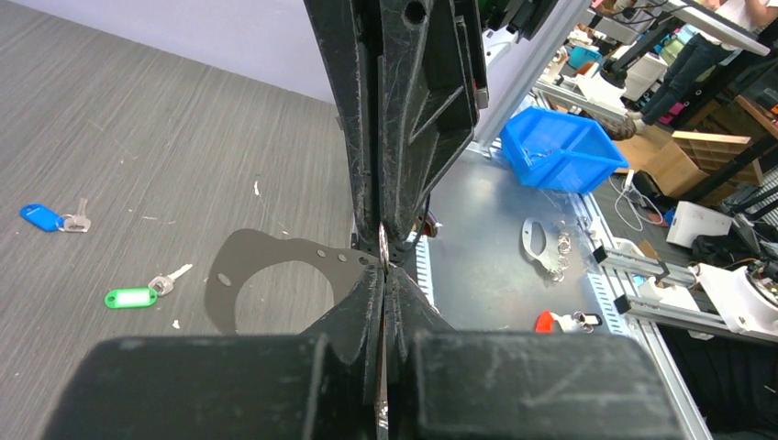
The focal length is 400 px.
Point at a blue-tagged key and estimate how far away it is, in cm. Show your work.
Position in the image: (33, 213)
Edges: (23, 206), (58, 227)
Size in the image = sqrt((58 - 23)^2 + (227 - 206)^2) = 41 px
Actual size ≈ 4.8 cm
Depth = focal length * actual size / size in the image = 400 * 4.8 / 41 = 46.8 cm
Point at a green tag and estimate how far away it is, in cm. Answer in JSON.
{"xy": [138, 297], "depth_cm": 43.1}
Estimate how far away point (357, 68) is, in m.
0.148
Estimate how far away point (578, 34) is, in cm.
122.2
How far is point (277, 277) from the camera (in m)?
0.513
